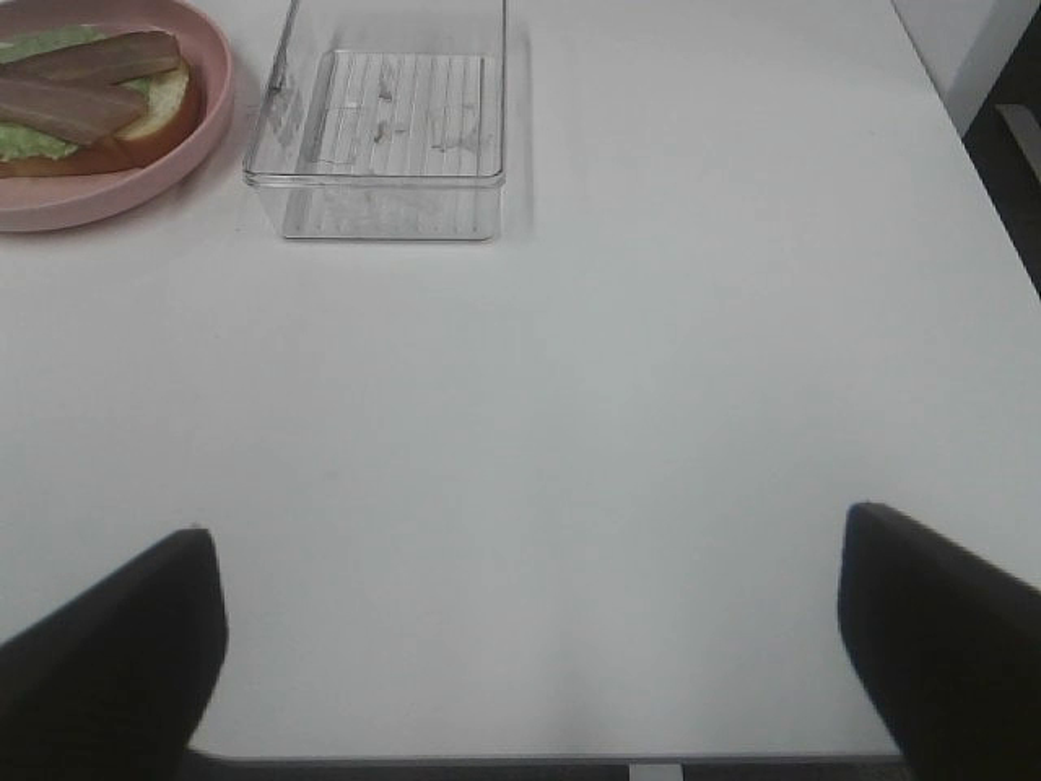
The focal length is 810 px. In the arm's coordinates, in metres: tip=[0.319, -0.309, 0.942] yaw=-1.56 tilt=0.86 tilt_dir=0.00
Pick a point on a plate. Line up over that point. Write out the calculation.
Plate: pixel (49, 202)
Spot straight below the gripper: (498, 717)
Gap right in the picture ≈ -0.234 m
Gap up in the picture ≈ 0.245 m
Picture right, in the arm's axes = (cos(yaw), sin(yaw)) = (cos(-1.56), sin(-1.56)) = (0.011, -1.000)
Picture up, in the arm's axes = (-sin(yaw), cos(yaw)) = (1.000, 0.011)
Move = gap right · picture right + gap up · picture up = -0.234 · (0.011, -1.000) + 0.245 · (1.000, 0.011) = (0.242, 0.237) m
Target = tip + move = (0.319, -0.309) + (0.242, 0.237) = (0.561, -0.072) m
Distance to move = √(0.242² + 0.237²) = 0.339 m
Lined up before the move (within 0.02 m)? 0.339 ≥ 0.02, so no
